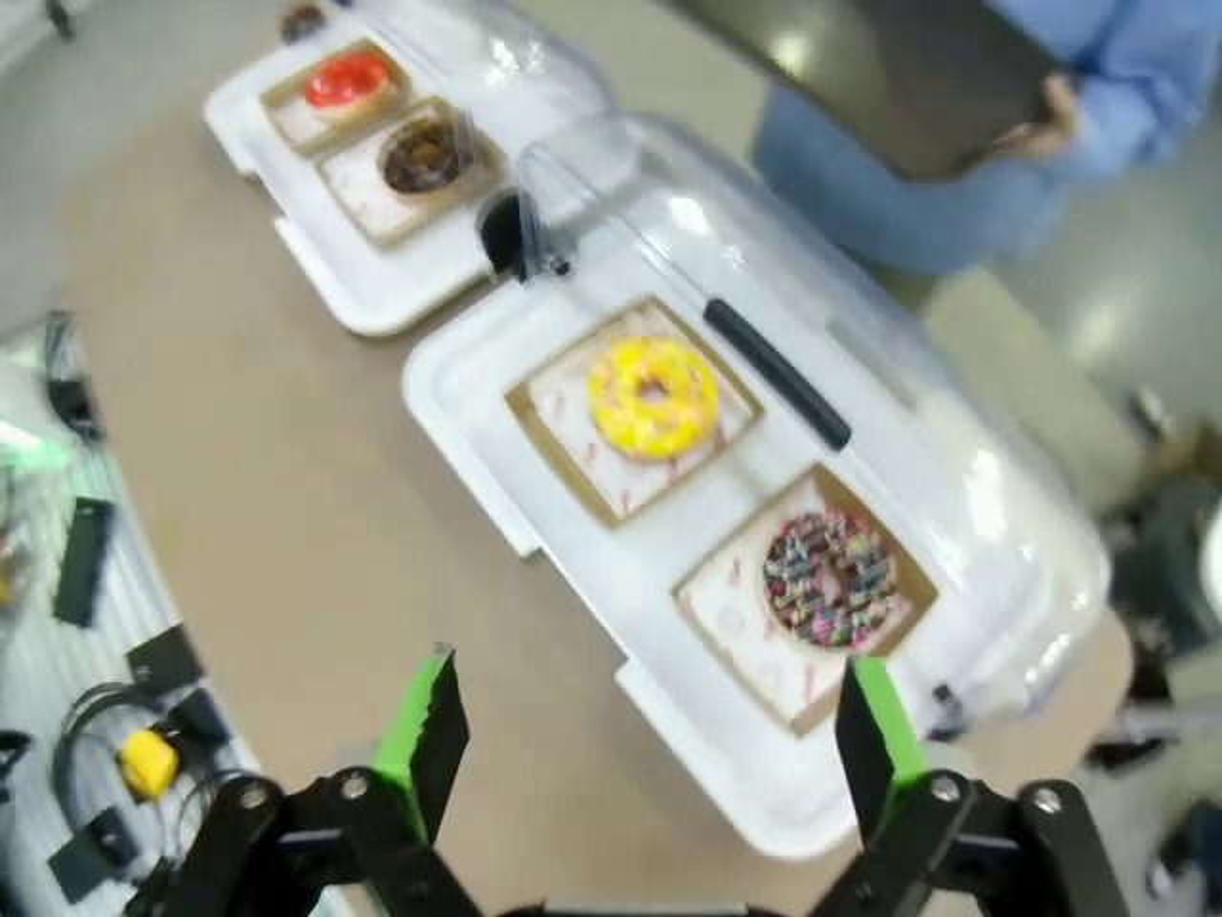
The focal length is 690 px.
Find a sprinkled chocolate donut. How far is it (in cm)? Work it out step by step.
Location: (825, 545)
Edge pixels: (819, 513), (842, 647)
Size in the image = sqrt((842 - 819)^2 + (647 - 513)^2) = 136 px
Physical size ≈ 8.9 cm
Distance from the camera = focal length * physical size / size in the image = 690 * 8.9 / 136 = 45.2 cm
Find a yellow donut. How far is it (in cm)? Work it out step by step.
Location: (652, 383)
Edge pixels: (590, 398), (716, 398)
Size in the image = 716 - 590 = 126 px
Physical size ≈ 8.8 cm
Distance from the camera = focal length * physical size / size in the image = 690 * 8.8 / 126 = 48.2 cm
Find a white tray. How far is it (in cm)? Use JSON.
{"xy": [774, 782], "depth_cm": 41.7}
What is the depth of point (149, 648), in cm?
58.4
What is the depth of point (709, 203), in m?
0.35
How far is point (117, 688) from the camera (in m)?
0.56
